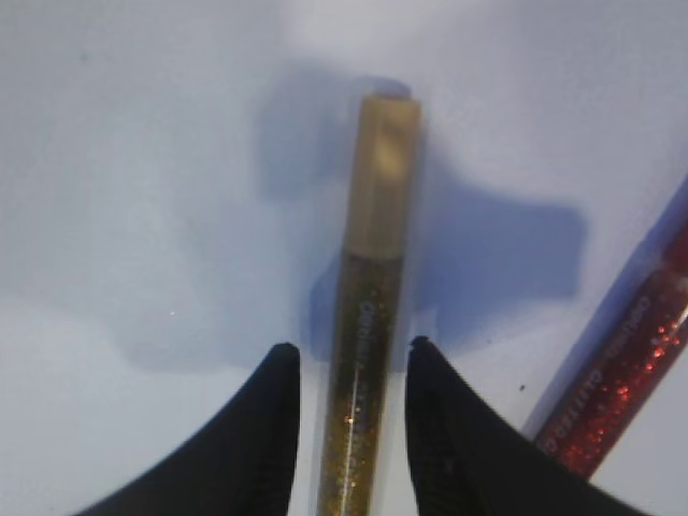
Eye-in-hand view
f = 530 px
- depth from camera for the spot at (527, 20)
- 4.1 inches
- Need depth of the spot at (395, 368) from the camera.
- 5.3 inches
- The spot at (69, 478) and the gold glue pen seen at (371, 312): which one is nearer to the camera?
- the gold glue pen seen at (371, 312)
